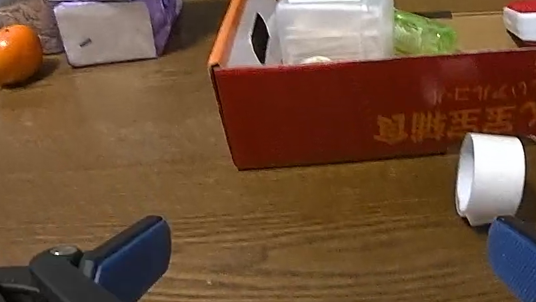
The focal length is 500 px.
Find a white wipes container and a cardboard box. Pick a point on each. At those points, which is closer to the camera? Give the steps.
White wipes container: pixel (317, 23), depth ≈ 36.6 cm
Cardboard box: pixel (391, 107), depth ≈ 27.9 cm
Comparison: 27.9 < 36.6
Answer: cardboard box
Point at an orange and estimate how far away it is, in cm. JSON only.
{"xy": [13, 51], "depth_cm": 41.7}
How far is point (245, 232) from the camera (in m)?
0.26
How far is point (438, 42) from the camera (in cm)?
38.6
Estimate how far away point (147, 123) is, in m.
0.36
